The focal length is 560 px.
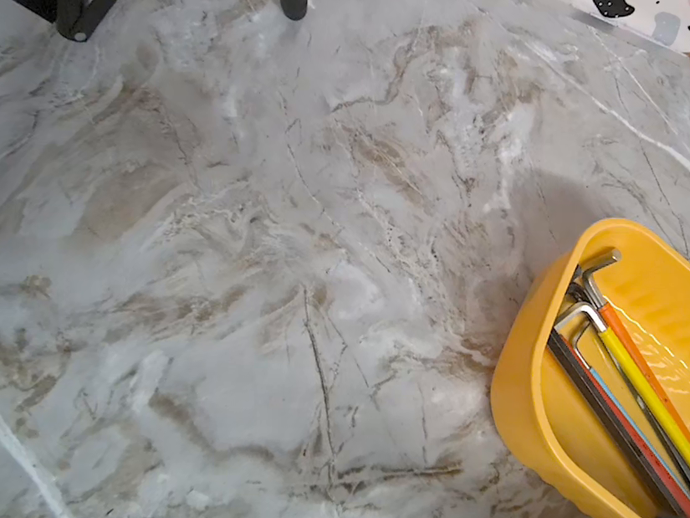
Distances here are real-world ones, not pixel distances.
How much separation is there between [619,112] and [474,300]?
23.1 cm

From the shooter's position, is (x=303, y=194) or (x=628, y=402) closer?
(x=303, y=194)

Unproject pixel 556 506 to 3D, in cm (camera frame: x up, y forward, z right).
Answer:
(-14.5, 35.3, 13.4)

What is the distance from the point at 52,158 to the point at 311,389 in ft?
0.61

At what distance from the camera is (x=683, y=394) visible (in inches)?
15.77

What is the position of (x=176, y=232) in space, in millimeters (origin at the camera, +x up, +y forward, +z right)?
(15, 327, -94)

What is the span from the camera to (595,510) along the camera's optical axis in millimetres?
318

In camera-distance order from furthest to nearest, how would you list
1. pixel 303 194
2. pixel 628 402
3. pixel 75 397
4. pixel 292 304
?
pixel 628 402 → pixel 303 194 → pixel 292 304 → pixel 75 397

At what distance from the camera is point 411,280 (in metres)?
0.36

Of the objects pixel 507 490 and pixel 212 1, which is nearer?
pixel 507 490

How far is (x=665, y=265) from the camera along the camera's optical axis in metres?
0.36

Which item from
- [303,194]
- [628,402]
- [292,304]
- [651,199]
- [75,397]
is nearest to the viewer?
[75,397]

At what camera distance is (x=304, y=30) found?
0.39 meters

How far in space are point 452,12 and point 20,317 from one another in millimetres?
358

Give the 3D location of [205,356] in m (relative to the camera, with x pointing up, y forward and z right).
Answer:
(-0.049, 0.313, -0.074)

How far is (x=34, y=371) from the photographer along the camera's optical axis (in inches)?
11.31

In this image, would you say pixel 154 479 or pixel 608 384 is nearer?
pixel 154 479

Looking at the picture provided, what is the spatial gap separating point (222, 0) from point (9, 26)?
0.411 feet

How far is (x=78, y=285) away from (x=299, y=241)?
12.2 centimetres

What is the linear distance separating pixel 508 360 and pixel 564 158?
0.18 metres

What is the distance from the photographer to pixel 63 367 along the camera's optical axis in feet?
0.96

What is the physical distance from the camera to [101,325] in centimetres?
30.2

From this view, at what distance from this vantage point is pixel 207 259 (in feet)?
1.08
